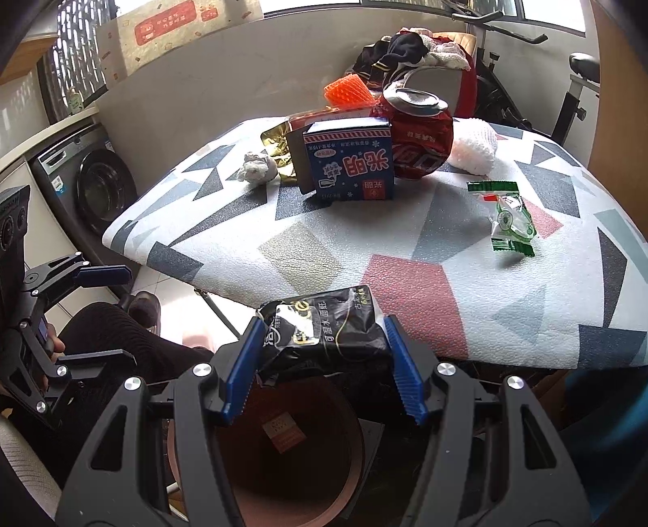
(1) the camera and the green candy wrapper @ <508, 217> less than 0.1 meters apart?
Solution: Nope.
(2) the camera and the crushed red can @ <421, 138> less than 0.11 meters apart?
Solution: Nope.
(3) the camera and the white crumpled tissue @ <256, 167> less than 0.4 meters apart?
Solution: Yep.
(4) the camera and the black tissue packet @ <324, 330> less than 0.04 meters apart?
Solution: Nope.
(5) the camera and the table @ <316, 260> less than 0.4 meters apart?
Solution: Yep.
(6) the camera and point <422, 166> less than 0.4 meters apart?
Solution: Yep.
